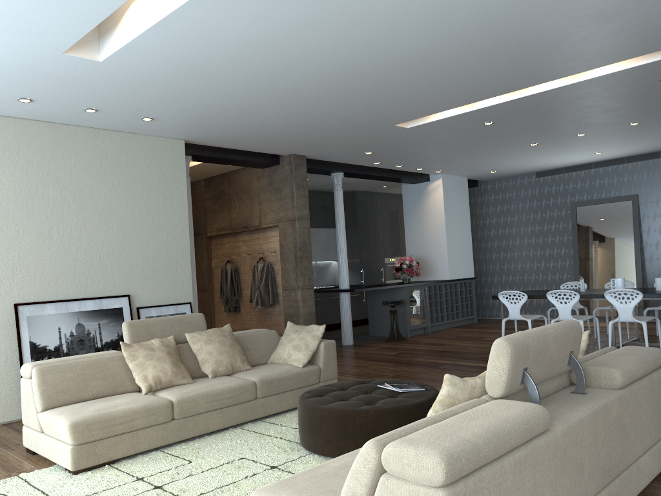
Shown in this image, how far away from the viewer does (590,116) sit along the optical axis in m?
7.21

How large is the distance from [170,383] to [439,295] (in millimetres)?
7204

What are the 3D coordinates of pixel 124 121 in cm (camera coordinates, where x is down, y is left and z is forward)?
(-135, 221, 614)

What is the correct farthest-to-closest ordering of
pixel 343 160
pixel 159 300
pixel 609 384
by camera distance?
pixel 343 160
pixel 159 300
pixel 609 384

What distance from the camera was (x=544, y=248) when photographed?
11577 millimetres

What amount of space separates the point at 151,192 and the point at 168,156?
52 centimetres

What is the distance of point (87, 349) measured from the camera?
598 centimetres

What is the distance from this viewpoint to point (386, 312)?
10.4 metres

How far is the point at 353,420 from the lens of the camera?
12.2ft

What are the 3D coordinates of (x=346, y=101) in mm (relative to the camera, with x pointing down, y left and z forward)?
(-1509, -163, 5910)

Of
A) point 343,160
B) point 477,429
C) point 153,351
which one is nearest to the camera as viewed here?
point 477,429

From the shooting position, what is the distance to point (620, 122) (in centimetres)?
764

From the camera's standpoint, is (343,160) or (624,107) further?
(343,160)

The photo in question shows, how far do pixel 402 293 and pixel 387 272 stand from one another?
3.15 metres

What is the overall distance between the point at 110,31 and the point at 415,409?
353 cm

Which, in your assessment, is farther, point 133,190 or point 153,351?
point 133,190

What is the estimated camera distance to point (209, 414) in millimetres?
4554

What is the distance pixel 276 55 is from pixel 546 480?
11.8ft

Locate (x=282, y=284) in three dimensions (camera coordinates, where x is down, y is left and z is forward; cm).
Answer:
(55, 72, 857)

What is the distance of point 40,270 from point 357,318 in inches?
301

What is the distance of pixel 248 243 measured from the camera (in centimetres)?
930

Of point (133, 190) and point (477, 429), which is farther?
point (133, 190)

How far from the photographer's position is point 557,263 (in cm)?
1139
